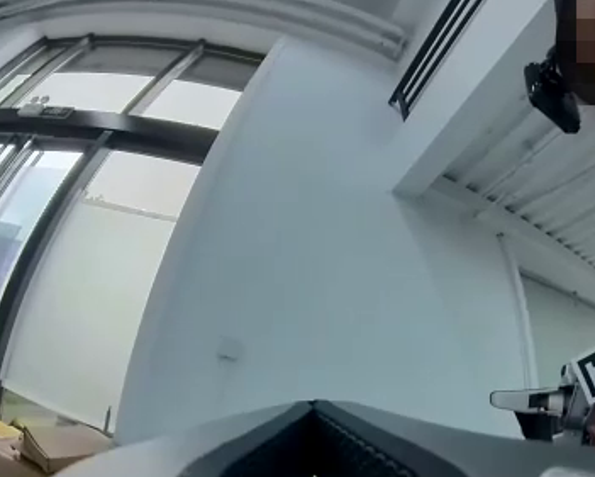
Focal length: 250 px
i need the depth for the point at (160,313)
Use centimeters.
~94.9 centimeters
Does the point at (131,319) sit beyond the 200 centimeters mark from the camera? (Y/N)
N
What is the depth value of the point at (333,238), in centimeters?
~137.0 centimeters
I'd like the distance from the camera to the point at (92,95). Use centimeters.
~203.1 centimeters
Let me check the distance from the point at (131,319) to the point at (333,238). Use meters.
~1.179 meters
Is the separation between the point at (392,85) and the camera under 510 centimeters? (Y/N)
Y
